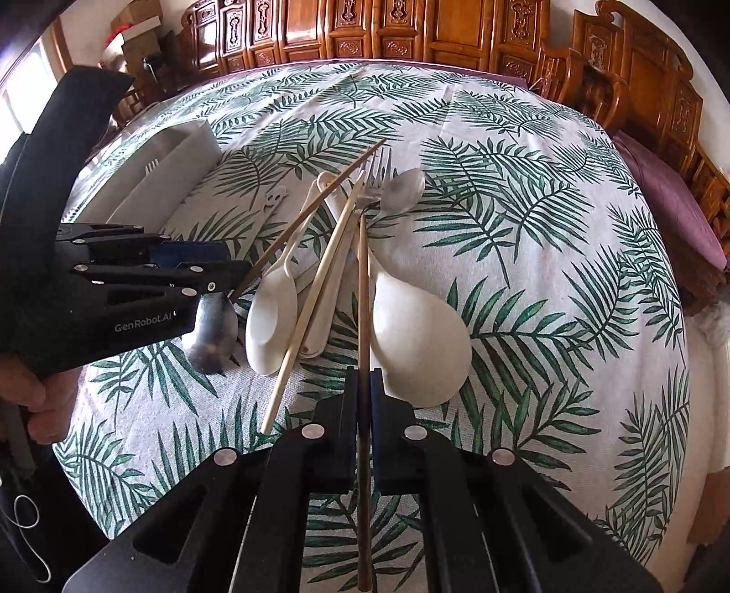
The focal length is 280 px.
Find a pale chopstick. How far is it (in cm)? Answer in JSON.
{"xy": [315, 297], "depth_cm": 15.8}
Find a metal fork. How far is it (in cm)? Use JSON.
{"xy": [370, 195], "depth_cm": 20.0}
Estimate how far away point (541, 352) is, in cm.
13.8
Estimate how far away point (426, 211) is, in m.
0.193
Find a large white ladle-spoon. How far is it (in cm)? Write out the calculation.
Position in the image: (420, 337)
Endpoints: (372, 330), (466, 328)
Size in the image = sqrt((466 - 372)^2 + (330 - 328)^2) = 94 px
Actual size ≈ 4.6 cm
Distance = focal length * actual size / size in the image = 280 * 4.6 / 94 = 13.7 cm
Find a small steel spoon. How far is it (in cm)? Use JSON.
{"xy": [405, 192], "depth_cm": 19.1}
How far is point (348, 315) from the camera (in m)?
0.159
